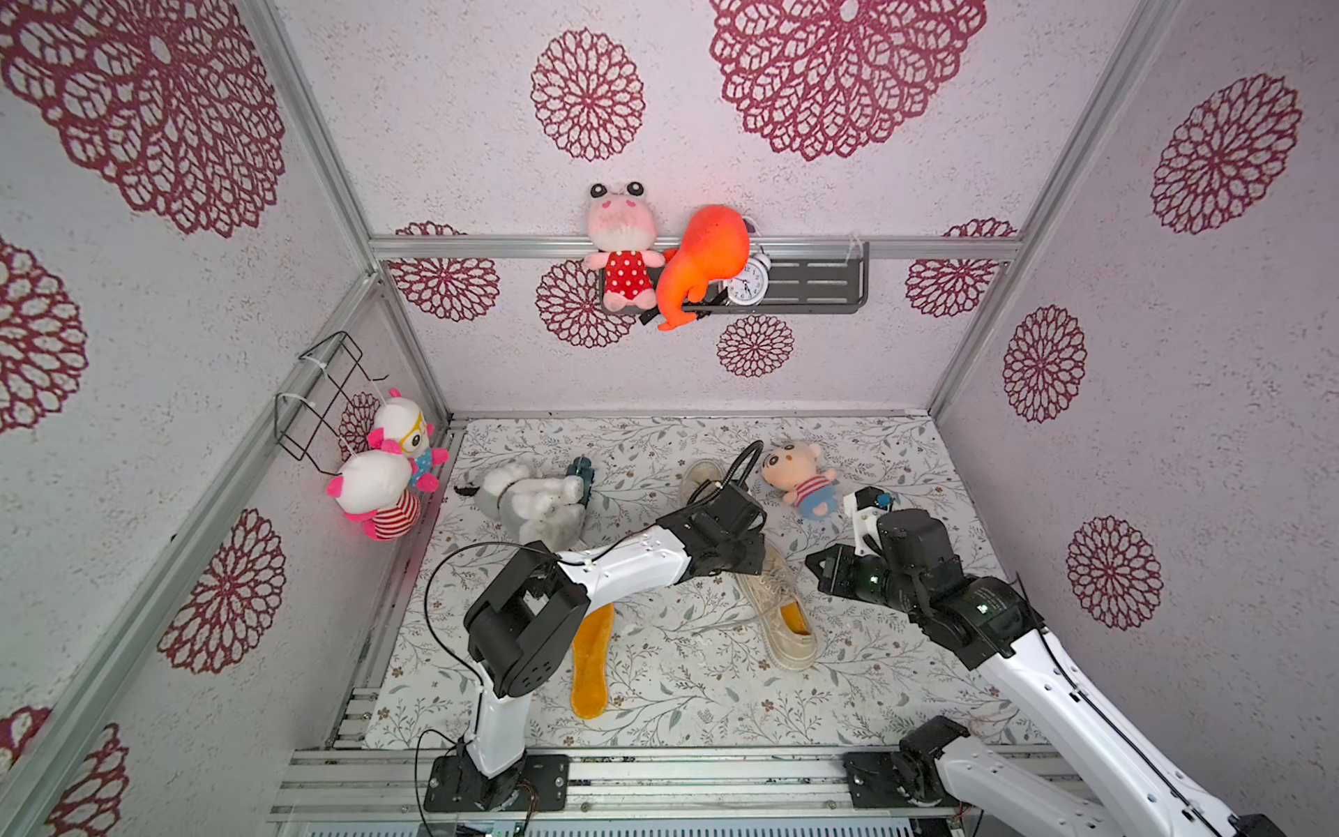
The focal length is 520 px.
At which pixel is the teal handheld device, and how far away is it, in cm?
(581, 466), 102.0 cm
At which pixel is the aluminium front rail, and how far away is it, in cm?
(316, 784), 76.7 cm
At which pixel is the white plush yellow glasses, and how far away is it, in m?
(400, 427), 0.946 m
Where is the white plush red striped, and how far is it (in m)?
(370, 489), 0.867 m
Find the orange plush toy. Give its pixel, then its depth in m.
(713, 247), 0.843 m
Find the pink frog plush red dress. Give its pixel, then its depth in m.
(623, 222), 0.835 m
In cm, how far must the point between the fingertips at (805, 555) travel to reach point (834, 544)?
10.6
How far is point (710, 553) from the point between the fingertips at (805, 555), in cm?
16.7
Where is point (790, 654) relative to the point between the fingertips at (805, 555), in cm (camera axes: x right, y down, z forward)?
-0.4, 17.2, 7.6
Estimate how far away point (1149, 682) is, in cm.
73.4
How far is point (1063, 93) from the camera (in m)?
0.779
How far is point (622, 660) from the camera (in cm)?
87.4
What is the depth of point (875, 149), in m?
0.843
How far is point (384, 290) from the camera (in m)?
0.986
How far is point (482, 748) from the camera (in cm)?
60.1
